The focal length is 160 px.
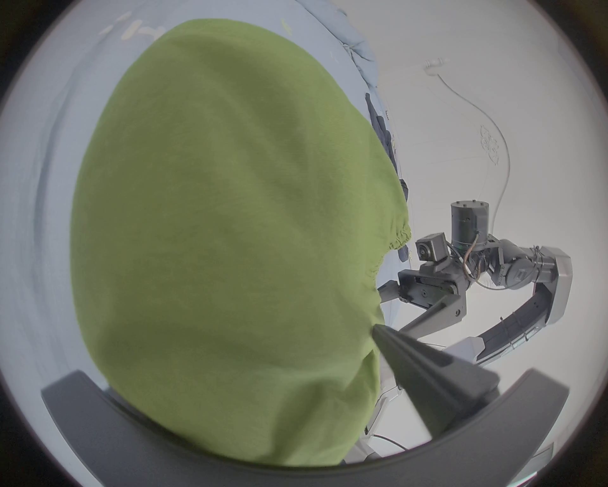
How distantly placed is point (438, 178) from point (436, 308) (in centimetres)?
88.2

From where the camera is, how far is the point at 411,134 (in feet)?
2.368

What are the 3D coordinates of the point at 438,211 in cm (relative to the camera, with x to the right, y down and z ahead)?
(67.7, -16.1, 67.3)

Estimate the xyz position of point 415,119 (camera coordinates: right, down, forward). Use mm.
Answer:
(651, -726, 690)

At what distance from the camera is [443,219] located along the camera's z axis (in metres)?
0.656

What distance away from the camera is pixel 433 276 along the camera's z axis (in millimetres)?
147

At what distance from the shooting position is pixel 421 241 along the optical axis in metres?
0.179

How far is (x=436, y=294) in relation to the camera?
14.2cm

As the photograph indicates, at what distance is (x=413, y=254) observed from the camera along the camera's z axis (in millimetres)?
748

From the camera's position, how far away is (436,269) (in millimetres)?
150

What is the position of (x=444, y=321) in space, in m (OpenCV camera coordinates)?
(0.124, 0.068, 0.107)

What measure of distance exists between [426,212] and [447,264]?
2.451ft

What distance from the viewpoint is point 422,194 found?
28.27 inches

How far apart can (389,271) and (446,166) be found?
0.727 meters

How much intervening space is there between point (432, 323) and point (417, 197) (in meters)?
0.855

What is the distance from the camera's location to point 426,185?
704 mm

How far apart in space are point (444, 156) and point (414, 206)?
0.329 m
